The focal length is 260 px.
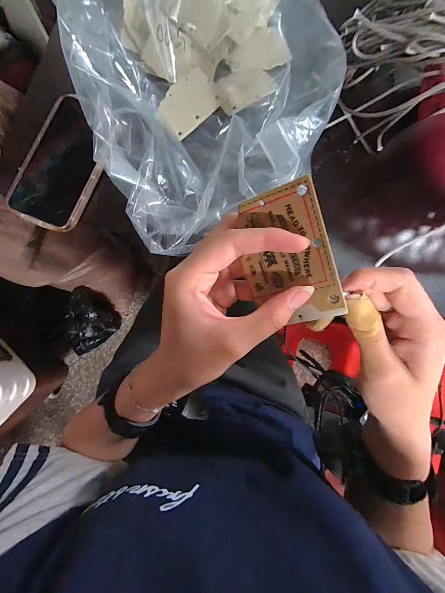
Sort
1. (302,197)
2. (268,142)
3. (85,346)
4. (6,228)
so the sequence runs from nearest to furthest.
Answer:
1. (302,197)
2. (268,142)
3. (6,228)
4. (85,346)

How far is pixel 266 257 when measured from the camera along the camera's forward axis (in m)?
0.165

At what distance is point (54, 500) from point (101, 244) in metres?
0.590

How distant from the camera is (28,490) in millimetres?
226

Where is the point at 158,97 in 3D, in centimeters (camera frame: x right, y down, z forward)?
(-7.9, -24.3, 32.3)

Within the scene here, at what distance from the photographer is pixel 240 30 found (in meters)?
0.339

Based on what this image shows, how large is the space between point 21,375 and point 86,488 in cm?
52.6

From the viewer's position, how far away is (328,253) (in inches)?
5.97

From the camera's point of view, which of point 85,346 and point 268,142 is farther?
point 85,346

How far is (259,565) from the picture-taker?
0.585 feet

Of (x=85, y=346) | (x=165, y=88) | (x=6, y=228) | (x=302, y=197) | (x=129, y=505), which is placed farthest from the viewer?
(x=85, y=346)

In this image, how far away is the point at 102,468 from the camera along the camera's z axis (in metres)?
0.270

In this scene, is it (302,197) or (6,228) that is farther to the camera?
(6,228)

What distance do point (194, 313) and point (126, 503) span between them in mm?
155

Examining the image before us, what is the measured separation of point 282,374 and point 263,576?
0.305 meters

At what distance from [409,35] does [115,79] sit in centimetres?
30.9

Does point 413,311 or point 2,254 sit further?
point 2,254

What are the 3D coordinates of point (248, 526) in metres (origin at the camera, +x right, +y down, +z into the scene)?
(0.019, 0.169, 0.194)

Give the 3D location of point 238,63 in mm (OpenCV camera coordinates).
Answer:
(21, -306, 347)

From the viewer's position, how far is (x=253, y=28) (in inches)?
13.36

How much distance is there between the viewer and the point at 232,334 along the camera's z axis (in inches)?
6.25

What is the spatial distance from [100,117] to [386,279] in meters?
0.326

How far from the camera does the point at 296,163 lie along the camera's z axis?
9.86 inches
